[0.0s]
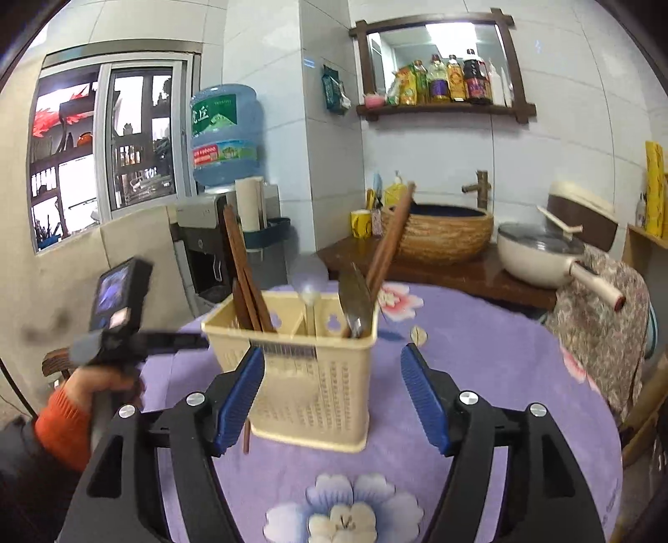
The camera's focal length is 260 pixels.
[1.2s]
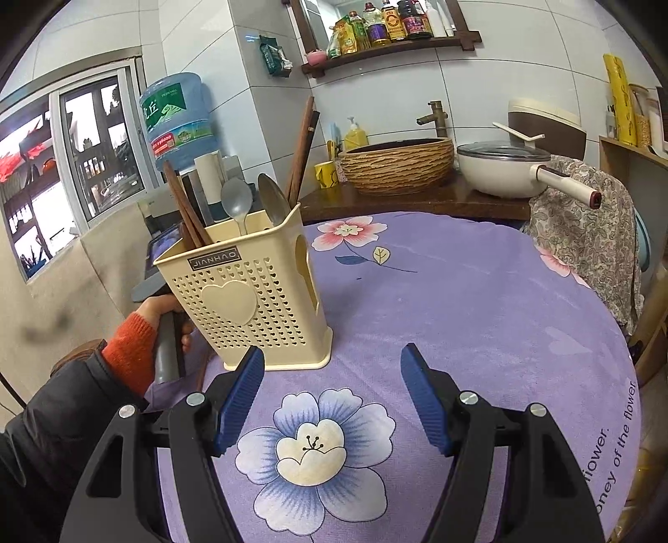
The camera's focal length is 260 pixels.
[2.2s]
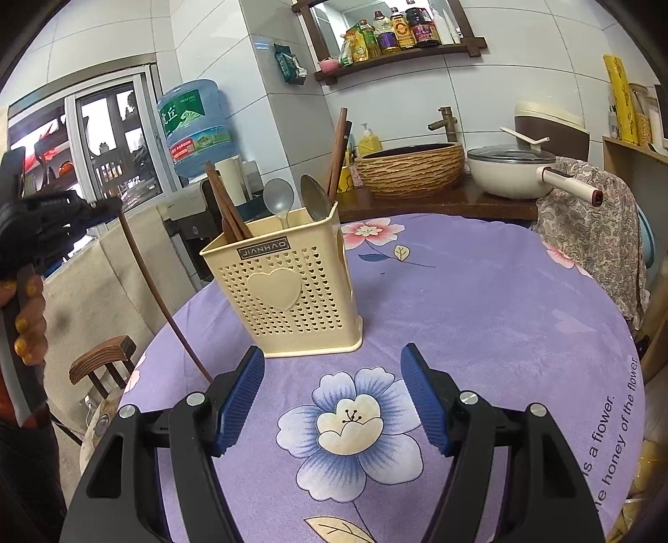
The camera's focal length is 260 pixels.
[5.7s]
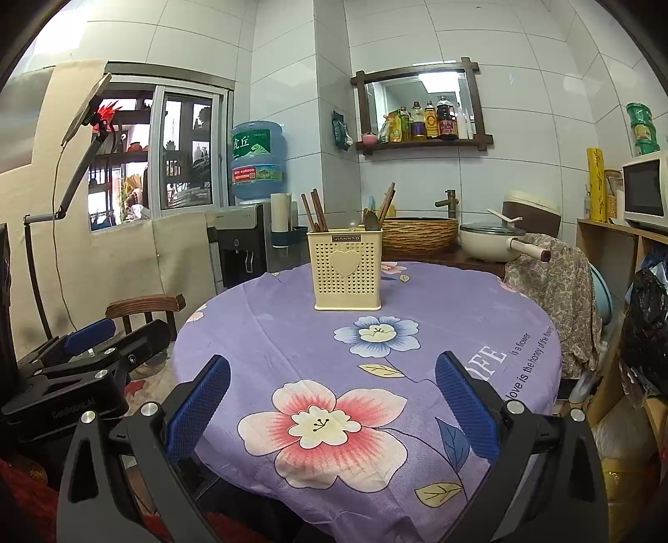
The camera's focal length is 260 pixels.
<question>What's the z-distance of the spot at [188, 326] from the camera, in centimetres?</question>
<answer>46.0</answer>
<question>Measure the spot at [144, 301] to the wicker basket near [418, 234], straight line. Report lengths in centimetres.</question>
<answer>97.7</answer>
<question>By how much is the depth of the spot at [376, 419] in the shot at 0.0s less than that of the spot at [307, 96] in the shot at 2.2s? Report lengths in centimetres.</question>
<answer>63.3</answer>
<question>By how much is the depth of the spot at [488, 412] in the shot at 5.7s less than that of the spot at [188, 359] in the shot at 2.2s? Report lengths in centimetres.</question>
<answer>27.6</answer>
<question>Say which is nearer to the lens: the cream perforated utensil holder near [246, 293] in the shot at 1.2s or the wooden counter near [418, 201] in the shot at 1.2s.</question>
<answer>cream perforated utensil holder</answer>
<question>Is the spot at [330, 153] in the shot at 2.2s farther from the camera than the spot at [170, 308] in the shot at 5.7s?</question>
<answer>Yes</answer>
